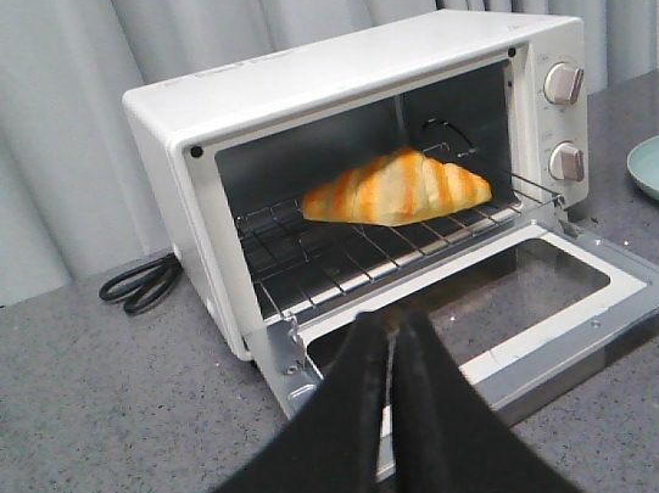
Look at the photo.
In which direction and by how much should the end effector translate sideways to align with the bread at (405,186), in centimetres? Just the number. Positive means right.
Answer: +1.6
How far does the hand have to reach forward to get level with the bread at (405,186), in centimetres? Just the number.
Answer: 33.5
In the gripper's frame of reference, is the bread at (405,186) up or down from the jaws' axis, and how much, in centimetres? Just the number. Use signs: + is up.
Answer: -9.2
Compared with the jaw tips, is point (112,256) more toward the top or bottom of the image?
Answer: top
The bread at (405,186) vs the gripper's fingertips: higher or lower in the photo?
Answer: higher
